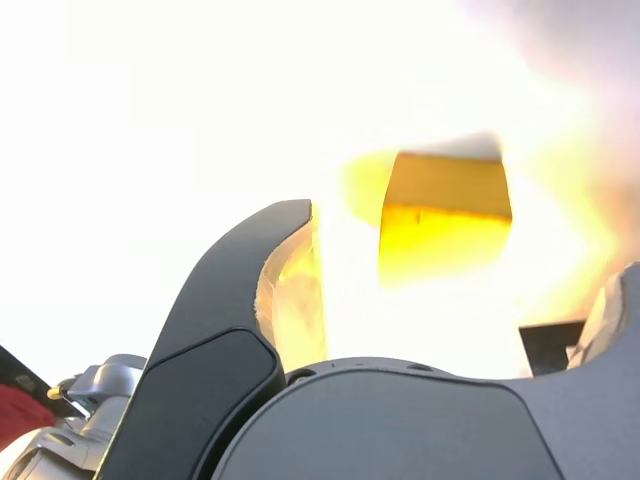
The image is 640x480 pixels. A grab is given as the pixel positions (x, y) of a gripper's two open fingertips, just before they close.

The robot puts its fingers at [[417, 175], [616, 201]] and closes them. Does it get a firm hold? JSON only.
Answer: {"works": false, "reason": "finger_hits_object"}

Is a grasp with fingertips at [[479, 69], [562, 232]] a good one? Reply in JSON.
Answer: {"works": false, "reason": "slips"}

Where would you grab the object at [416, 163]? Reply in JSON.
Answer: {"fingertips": [[361, 210], [531, 216]]}

